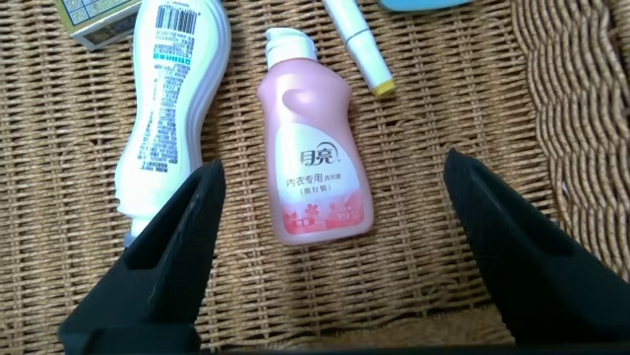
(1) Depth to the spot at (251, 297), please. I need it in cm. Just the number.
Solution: 18.9
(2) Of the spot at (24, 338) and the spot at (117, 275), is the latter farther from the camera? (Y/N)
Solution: N.
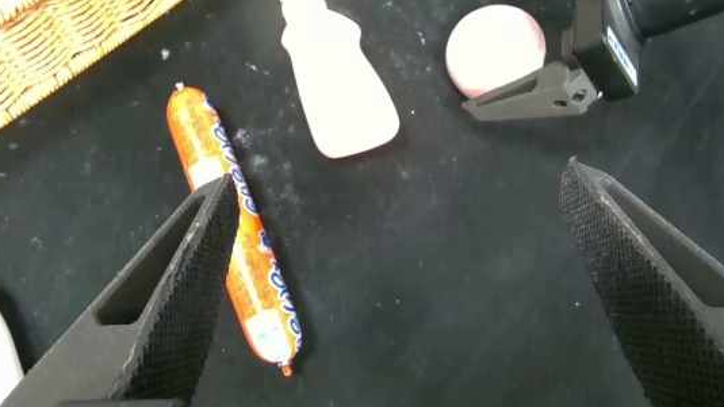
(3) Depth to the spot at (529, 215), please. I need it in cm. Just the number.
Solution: 29.3
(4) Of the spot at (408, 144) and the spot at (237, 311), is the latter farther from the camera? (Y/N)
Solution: N.
